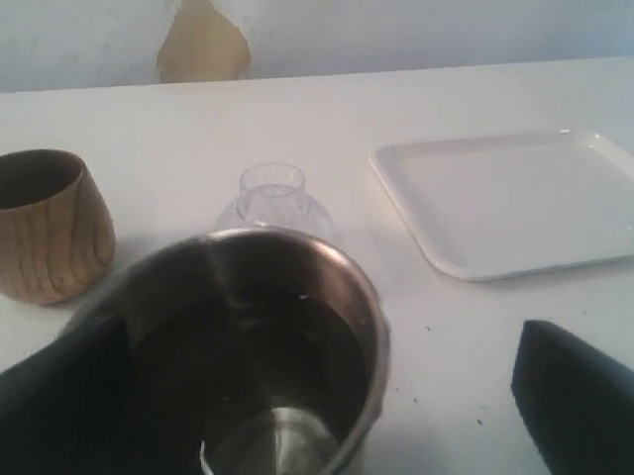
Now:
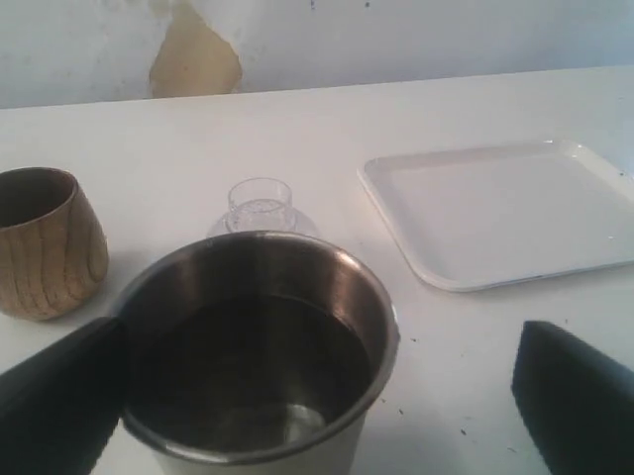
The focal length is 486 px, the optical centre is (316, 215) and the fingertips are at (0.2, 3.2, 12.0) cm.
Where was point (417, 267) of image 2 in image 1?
[430, 255]
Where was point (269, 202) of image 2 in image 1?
[282, 187]
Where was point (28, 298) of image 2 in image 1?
[33, 282]
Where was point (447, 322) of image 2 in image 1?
[460, 311]
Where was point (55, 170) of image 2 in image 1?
[63, 152]
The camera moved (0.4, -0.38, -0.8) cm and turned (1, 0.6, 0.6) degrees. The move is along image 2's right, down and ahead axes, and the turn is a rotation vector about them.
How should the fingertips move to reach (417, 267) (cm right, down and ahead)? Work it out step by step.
Match in image 1: (430, 255)
Lens distortion: small
With the camera's turn undone = (430, 255) rotated by (-1, -0.6, -0.6) degrees = (425, 262)
Shift in x = 425 - 417 = 8 px, too small to triangulate
Depth by eye: about 33.9 cm
Right of the camera = (x - centre x) * depth / focal length = (417 - 316) * 33.9 / 486 = 7.0 cm
Down from the camera = (y - centre y) * depth / focal length = (267 - 215) * 33.9 / 486 = 3.6 cm
Offset = (right, down, depth) - fingertips = (7.0, 3.6, 33.9) - (0.2, 3.2, 12.0) = (6.8, 0.4, 21.9) cm
Between the fingers? no
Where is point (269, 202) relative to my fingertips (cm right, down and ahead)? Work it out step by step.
Match in image 1: (282, 187)
Lens distortion: small
With the camera's turn undone = (282, 187) rotated by (-1, -0.6, -0.6) degrees = (277, 196)
Shift in x = 277 - 269 = 8 px, too small to triangulate
Depth by eye: about 30.8 cm
Right of the camera = (x - centre x) * depth / focal length = (269 - 316) * 30.8 / 486 = -3.0 cm
Down from the camera = (y - centre y) * depth / focal length = (202 - 215) * 30.8 / 486 = -0.8 cm
Offset = (right, down, depth) - fingertips = (-3.0, -0.8, 30.8) - (0.2, 3.2, 12.0) = (-3.2, -4.0, 18.8) cm
Between the fingers? no
